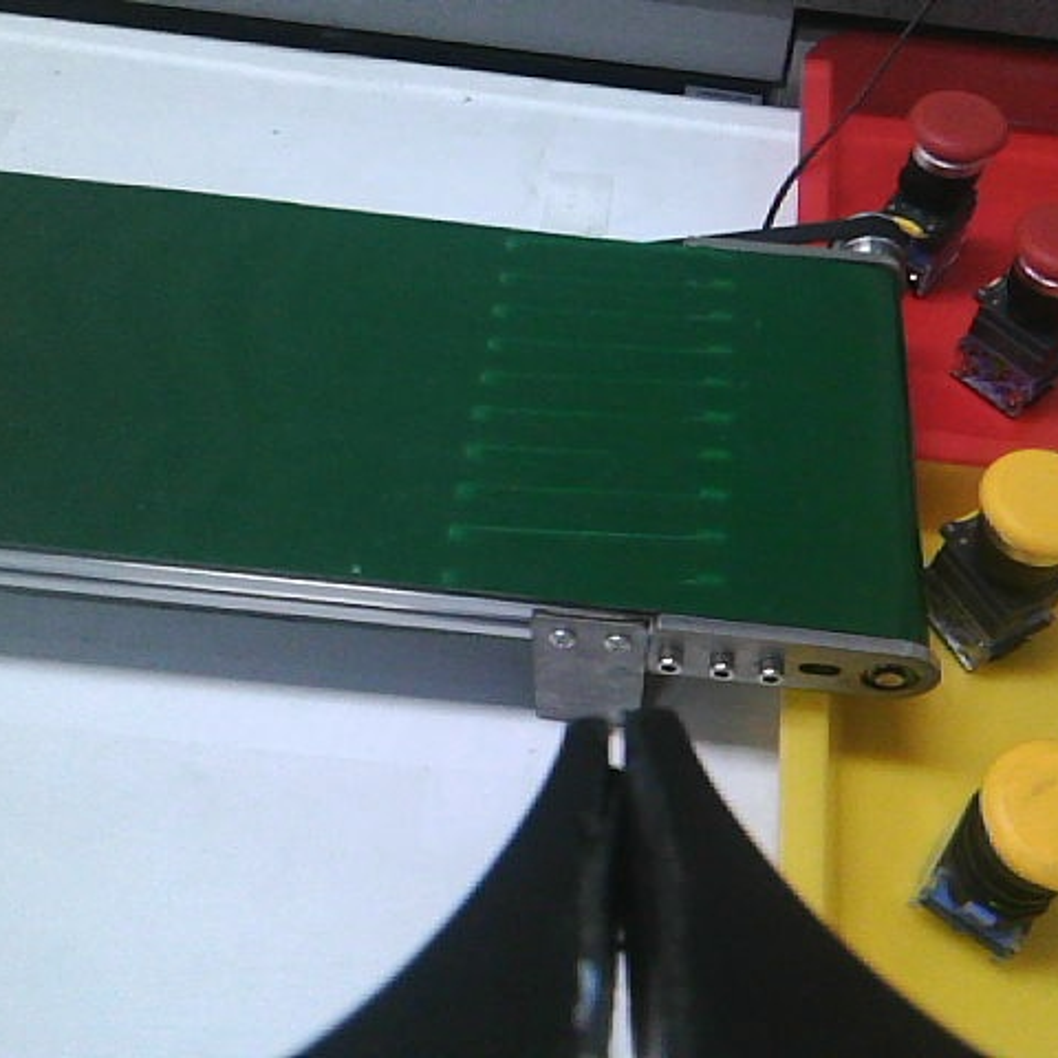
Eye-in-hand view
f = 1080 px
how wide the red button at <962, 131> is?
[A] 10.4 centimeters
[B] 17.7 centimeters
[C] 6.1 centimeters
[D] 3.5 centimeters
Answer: D
